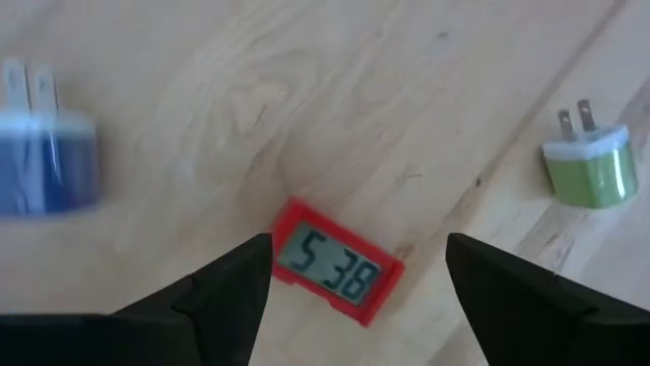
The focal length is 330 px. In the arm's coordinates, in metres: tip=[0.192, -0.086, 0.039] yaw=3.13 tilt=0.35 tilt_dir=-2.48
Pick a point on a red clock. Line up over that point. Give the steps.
Red clock: at (337, 275)
Where the gripper would land: (327, 218)
Error right in the image: about 0.003 m
Error up in the image: about -0.025 m
Image right, in the arm's axes = (cos(yaw), sin(yaw)) = (cos(3.13), sin(3.13)) = (-1.000, 0.012)
Image up, in the arm's axes = (-sin(yaw), cos(yaw)) = (-0.012, -1.000)
Move = error right * image right + error up * image up = 0.003 * (-1.000, 0.012) + (-0.025) * (-0.012, -1.000) = (-0.003, 0.025) m
Target = tip + move = (0.192, -0.086) + (-0.003, 0.025) = (0.189, -0.061) m
Distance to move = sqrt((-0.003)^2 + 0.025^2) = 0.025 m
Lined up before moving (within 0.02 m)? 0.025 >= 0.02, so no
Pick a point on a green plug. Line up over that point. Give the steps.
Green plug: at (591, 169)
Where the gripper would land: (327, 218)
Error right in the image: about 0.123 m
Error up in the image: about 0.020 m
Image right, in the arm's axes = (cos(yaw), sin(yaw)) = (cos(3.13), sin(3.13)) = (-1.000, 0.012)
Image up, in the arm's axes = (-sin(yaw), cos(yaw)) = (-0.012, -1.000)
Move = error right * image right + error up * image up = 0.123 * (-1.000, 0.012) + 0.020 * (-0.012, -1.000) = (-0.123, -0.019) m
Target = tip + move = (0.192, -0.086) + (-0.123, -0.019) = (0.069, -0.105) m
Distance to move = sqrt((-0.123)^2 + (-0.019)^2) = 0.124 m
Lined up before moving (within 0.02 m)? 0.124 >= 0.02, so no
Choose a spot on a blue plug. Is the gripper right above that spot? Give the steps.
Blue plug: at (46, 162)
Where the gripper would land: (327, 218)
Error right in the image: about -0.098 m
Error up in the image: about 0.028 m
Image right, in the arm's axes = (cos(yaw), sin(yaw)) = (cos(3.13), sin(3.13)) = (-1.000, 0.012)
Image up, in the arm's axes = (-sin(yaw), cos(yaw)) = (-0.012, -1.000)
Move = error right * image right + error up * image up = -0.098 * (-1.000, 0.012) + 0.028 * (-0.012, -1.000) = (0.098, -0.029) m
Target = tip + move = (0.192, -0.086) + (0.098, -0.029) = (0.290, -0.115) m
Distance to move = sqrt(0.098^2 + (-0.029)^2) = 0.102 m
Lined up (within 0.02 m)? 0.102 >= 0.02, so no
